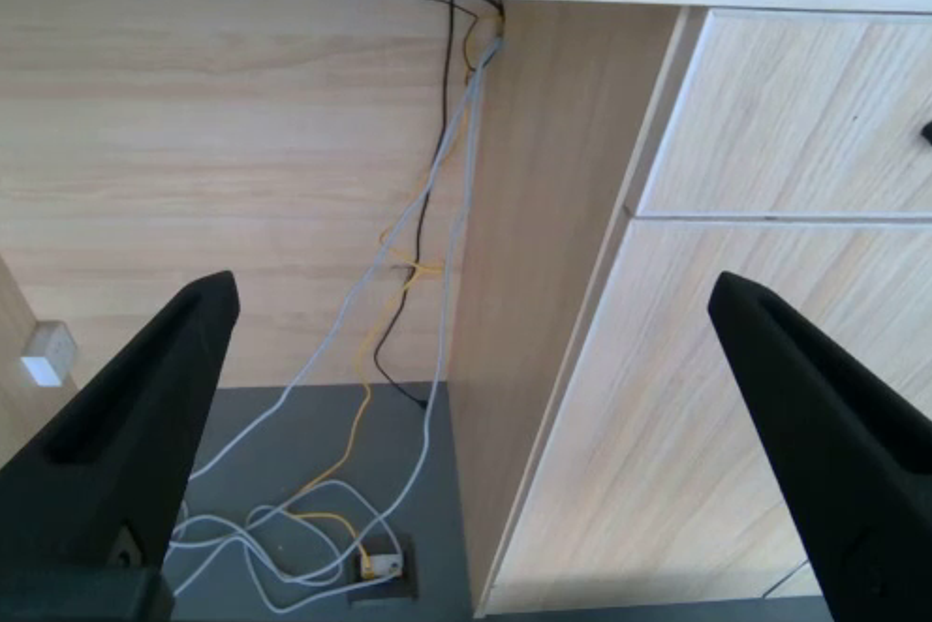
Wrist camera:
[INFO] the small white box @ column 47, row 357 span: 107 millimeters.
